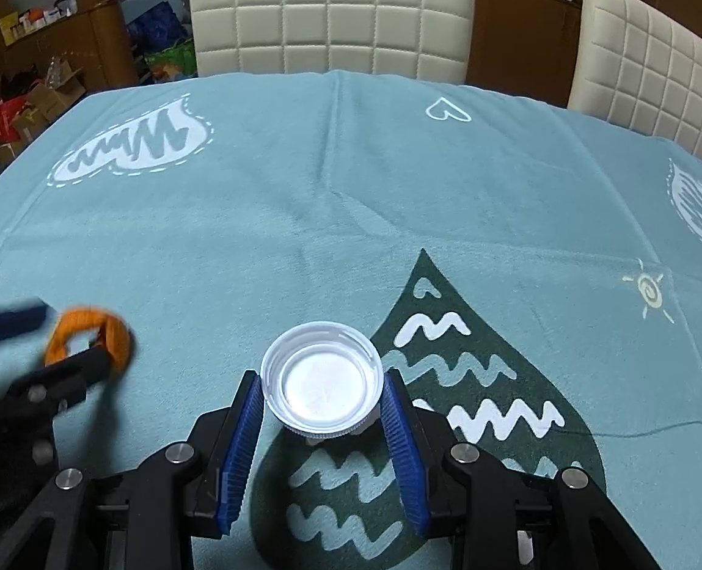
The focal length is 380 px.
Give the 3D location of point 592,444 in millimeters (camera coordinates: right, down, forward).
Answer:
(110, 70, 133)

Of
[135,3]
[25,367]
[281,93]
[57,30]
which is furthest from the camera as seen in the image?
[135,3]

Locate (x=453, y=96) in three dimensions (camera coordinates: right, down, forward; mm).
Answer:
(109, -195, 347)

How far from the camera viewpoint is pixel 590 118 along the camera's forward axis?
1.189 feet

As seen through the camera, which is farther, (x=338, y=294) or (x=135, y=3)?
(x=135, y=3)

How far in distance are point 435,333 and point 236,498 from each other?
0.118m

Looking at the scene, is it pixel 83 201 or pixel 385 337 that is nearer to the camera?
pixel 385 337

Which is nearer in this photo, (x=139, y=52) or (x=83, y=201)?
(x=83, y=201)

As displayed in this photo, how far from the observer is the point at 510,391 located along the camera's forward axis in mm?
151

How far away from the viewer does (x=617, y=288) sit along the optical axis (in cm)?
19.1

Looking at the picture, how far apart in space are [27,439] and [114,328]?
2.77 inches

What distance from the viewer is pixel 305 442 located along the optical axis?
135mm

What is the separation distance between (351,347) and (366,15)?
475 mm

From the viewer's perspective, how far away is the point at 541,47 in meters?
1.305

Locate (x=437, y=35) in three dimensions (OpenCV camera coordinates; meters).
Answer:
(0.121, -0.332, 0.414)

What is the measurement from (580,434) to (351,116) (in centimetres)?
28.6

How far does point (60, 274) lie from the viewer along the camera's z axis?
183mm

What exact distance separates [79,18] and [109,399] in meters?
2.267

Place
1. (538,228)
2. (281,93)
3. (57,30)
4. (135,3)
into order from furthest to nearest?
(135,3), (57,30), (281,93), (538,228)

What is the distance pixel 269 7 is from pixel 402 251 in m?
0.437

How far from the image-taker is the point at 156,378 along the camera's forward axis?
147 millimetres

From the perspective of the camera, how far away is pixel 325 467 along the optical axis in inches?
5.08

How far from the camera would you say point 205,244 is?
0.657ft
